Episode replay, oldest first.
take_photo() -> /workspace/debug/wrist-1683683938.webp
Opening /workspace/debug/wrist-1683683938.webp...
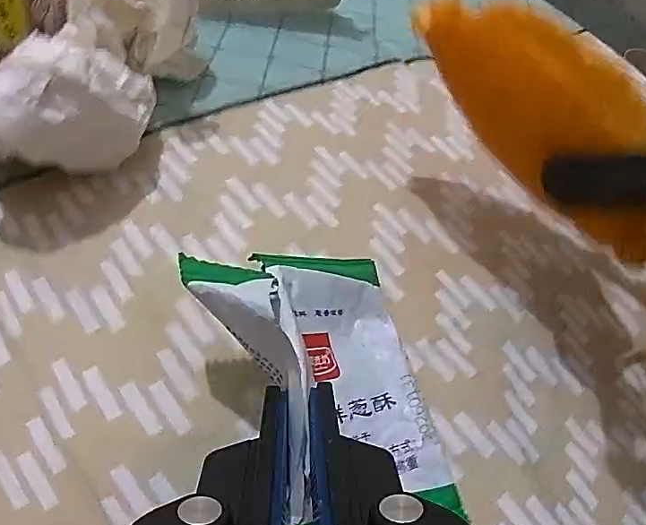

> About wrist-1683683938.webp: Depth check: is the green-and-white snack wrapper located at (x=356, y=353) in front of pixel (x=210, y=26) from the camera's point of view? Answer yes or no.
Yes.
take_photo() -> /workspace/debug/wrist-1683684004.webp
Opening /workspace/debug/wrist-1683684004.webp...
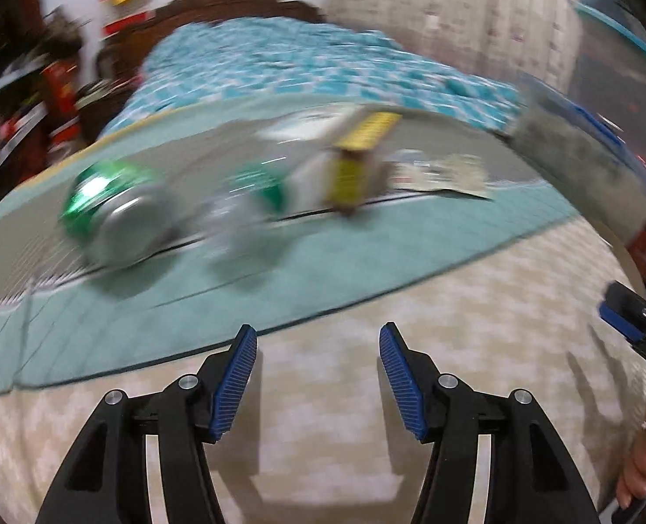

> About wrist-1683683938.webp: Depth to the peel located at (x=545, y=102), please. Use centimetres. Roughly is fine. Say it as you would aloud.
Fifteen centimetres.
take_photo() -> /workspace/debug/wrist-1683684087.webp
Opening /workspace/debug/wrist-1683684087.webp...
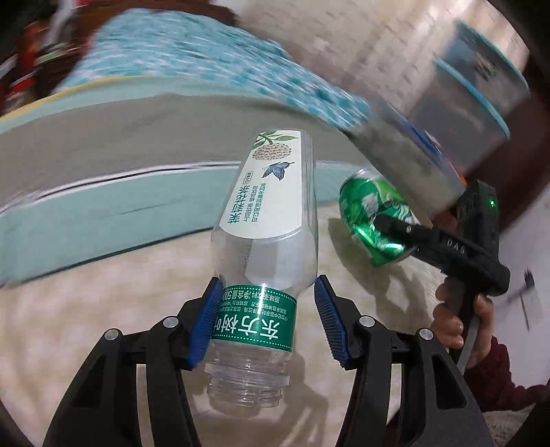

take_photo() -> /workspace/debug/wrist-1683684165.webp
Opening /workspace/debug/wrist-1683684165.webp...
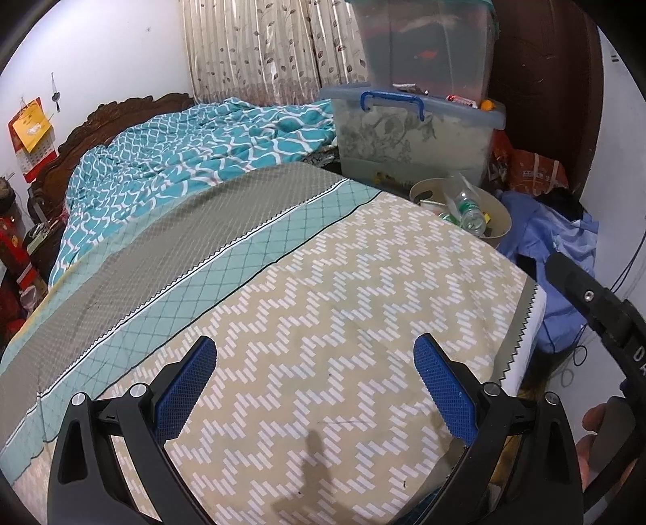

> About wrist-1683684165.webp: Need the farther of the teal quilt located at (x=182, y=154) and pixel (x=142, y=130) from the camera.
Pixel (x=142, y=130).
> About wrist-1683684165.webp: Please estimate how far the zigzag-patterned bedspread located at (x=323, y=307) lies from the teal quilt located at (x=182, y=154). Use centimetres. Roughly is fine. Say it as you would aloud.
Ninety-nine centimetres.
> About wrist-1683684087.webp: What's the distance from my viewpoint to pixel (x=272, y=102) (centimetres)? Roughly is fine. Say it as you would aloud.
Forty-four centimetres.
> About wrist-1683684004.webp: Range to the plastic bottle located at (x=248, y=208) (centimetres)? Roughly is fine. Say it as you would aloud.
Thirteen centimetres.
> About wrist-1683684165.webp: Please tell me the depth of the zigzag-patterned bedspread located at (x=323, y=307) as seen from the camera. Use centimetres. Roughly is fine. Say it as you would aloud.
Twenty-five centimetres.
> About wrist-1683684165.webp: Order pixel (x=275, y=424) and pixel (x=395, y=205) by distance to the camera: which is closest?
Pixel (x=275, y=424).
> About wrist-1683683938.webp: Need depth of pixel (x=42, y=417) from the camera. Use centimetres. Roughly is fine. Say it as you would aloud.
Twelve centimetres.
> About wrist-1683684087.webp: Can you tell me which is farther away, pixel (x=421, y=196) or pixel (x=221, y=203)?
Pixel (x=421, y=196).
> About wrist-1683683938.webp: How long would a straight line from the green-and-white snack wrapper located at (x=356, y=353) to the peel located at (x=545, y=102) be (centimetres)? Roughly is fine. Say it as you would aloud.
Nine centimetres.
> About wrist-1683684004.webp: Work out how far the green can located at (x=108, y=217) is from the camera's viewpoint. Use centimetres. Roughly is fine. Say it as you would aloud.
Eleven centimetres.
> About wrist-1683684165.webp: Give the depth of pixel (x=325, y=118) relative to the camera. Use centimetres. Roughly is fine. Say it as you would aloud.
Seventy-six centimetres.
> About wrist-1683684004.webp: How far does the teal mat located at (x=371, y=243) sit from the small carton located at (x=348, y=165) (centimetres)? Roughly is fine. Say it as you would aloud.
Six centimetres.
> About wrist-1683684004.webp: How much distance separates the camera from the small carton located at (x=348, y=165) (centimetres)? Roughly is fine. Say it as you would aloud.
Seventeen centimetres.
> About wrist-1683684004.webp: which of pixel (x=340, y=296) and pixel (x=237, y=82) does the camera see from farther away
Pixel (x=237, y=82).
